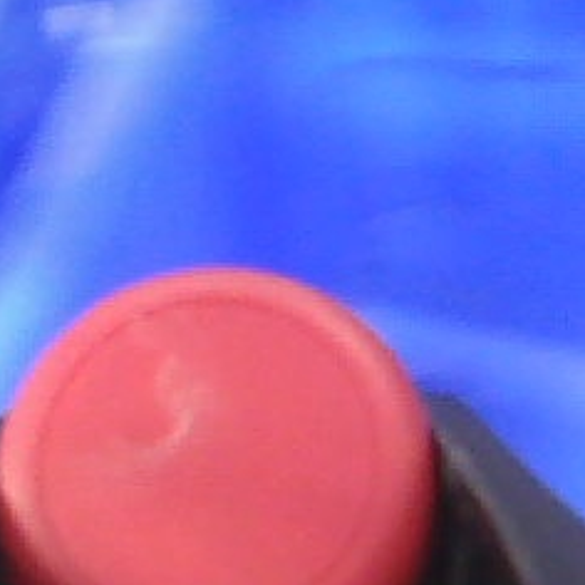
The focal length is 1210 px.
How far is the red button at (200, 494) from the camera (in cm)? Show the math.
Actual size ≈ 3.6 cm
Opposite edges: (2, 534), (432, 448)
Apparent size = sqrt((432 - 2)^2 + (534 - 448)^2) = 439 px
Depth = focal length * actual size / apparent size = 1210 * 3.6 / 439 = 9.9 cm
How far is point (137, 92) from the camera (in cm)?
25.2
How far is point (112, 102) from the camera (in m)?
0.25
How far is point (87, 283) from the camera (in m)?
0.24
